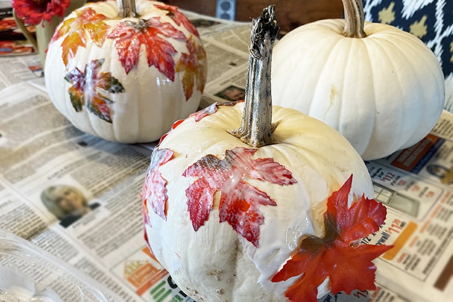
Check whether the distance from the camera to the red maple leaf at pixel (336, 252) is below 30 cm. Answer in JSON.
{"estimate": false}
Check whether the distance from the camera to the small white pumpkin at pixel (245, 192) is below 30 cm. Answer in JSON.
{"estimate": false}
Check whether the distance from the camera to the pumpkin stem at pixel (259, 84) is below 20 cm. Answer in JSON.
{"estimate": false}
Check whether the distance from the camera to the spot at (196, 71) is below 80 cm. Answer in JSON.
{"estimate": true}
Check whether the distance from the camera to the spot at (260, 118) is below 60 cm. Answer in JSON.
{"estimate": true}
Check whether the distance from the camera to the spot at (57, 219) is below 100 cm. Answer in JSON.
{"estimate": true}
